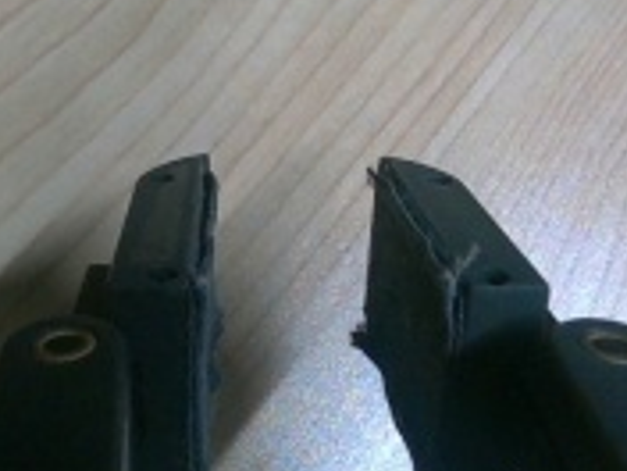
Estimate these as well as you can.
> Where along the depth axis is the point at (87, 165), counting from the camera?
approximately 0.130m
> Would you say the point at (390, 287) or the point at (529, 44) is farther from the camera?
the point at (529, 44)
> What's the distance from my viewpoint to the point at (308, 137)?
approximately 0.142m
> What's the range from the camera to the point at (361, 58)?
approximately 0.151m
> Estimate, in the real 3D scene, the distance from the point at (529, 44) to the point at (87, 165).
approximately 0.092m
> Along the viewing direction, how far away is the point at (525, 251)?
approximately 0.147m
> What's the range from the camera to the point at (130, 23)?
approximately 0.140m
